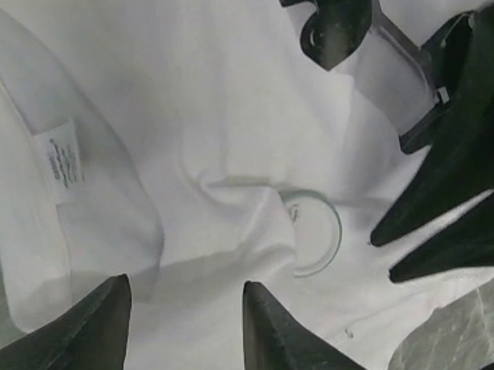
gripper advance to level with the white garment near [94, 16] (cm) = 11.6
gripper approach offset of the small rectangular label (cm) = 8.5
the white garment left-right offset from the jaws (cm; use signs: + is right) = -4.0
the small rectangular label side relative to gripper (left/right) = left
